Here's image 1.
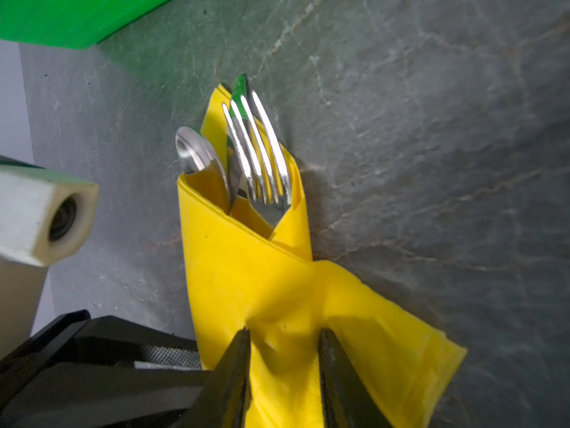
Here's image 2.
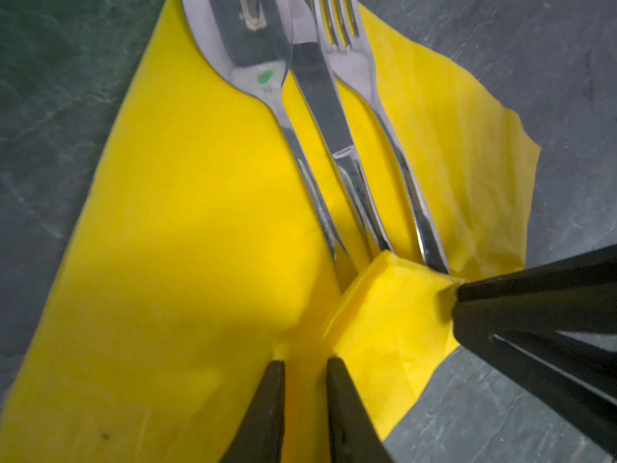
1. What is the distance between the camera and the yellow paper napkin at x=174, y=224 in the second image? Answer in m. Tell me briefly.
0.086 m or so.
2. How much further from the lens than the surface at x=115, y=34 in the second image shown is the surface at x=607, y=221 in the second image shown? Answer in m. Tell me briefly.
Looks like 0.109 m.
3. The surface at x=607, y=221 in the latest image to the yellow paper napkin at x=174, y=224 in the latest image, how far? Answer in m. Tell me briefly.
0.276 m or so.
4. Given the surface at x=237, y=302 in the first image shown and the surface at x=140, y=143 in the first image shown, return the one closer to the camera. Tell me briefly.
Going with the surface at x=237, y=302 in the first image shown.
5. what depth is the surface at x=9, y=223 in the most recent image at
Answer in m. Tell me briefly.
Roughly 0.073 m.
